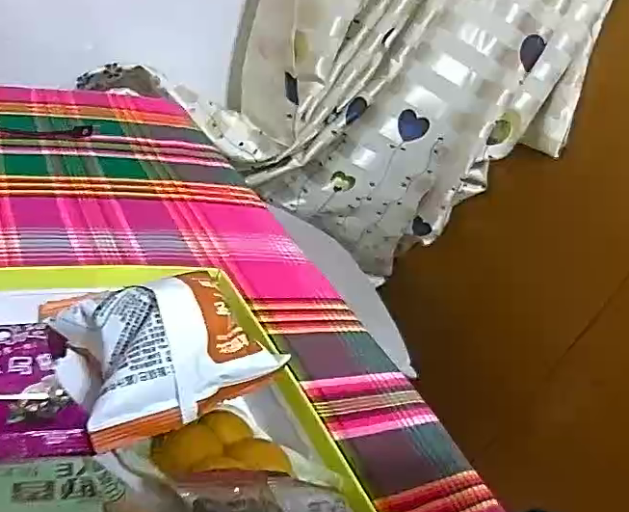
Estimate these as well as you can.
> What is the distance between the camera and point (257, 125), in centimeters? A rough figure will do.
About 81 centimeters.
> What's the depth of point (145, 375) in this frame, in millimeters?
Maybe 200 millimeters.
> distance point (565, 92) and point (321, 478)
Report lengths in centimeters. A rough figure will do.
That's roughly 85 centimeters.
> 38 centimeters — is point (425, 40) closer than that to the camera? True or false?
false
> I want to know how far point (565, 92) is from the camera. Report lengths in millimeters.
About 882 millimeters.
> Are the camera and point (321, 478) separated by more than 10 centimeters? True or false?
true
